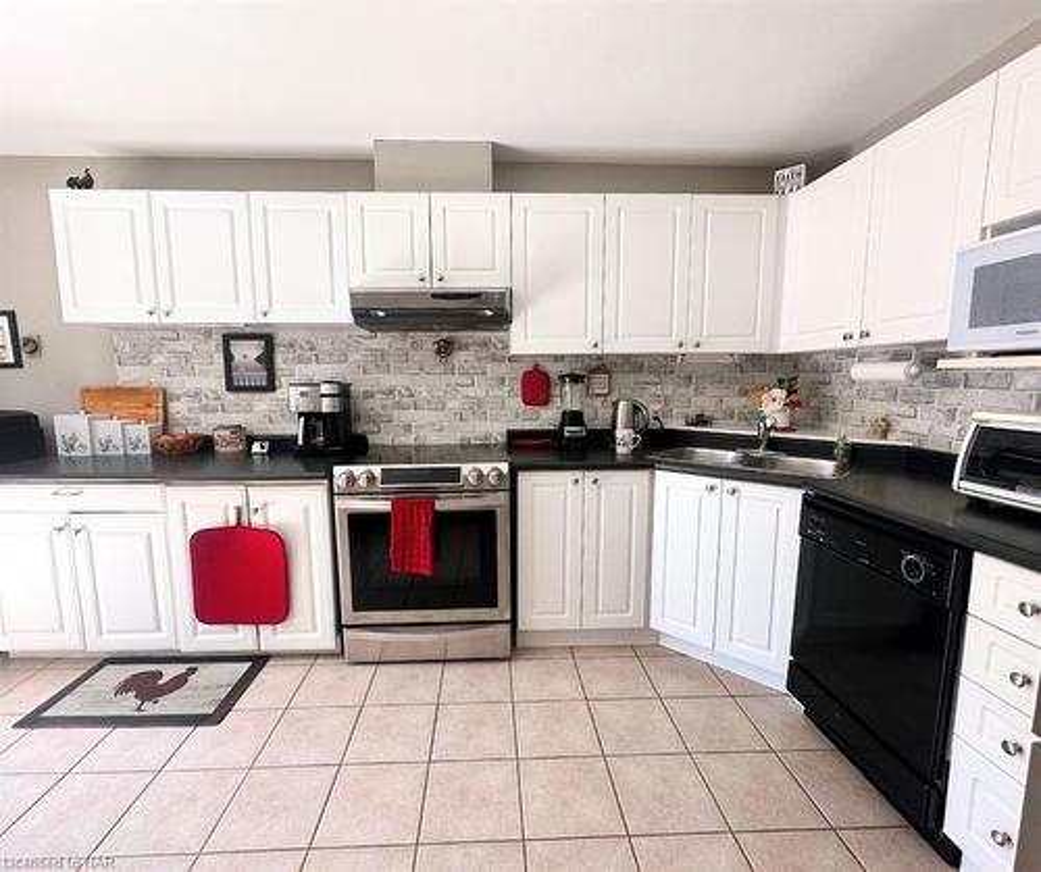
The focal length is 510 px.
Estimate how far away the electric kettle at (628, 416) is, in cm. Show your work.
Edge pixels: (611, 416), (650, 416)
Physical span ≈ 21.1 cm
Span in pixels = 650 - 611 = 39 px
Distance from the camera = focal length · physical span / span in pixels = 510 · 21.1 / 39 = 275.9 cm
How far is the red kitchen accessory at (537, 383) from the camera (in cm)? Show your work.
Edge pixels: (535, 364), (535, 407)
Physical span ≈ 24.5 cm
Span in pixels = 407 - 364 = 43 px
Distance from the camera = focal length · physical span / span in pixels = 510 · 24.5 / 43 = 290.6 cm
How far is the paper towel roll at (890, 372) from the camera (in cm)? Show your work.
Edge pixels: (849, 372), (922, 371)
Physical span ≈ 30.3 cm
Span in pixels = √((922 - 849)² + (372 - 371)²) = 73 px
Distance from the camera = focal length · physical span / span in pixels = 510 · 30.3 / 73 = 211.7 cm
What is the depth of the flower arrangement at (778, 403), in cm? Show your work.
Edge pixels: (781, 376), (781, 431)
Physical span ≈ 28.6 cm
Span in pixels = 431 - 376 = 55 px
Distance from the camera = focal length · physical span / span in pixels = 510 · 28.6 / 55 = 265.2 cm
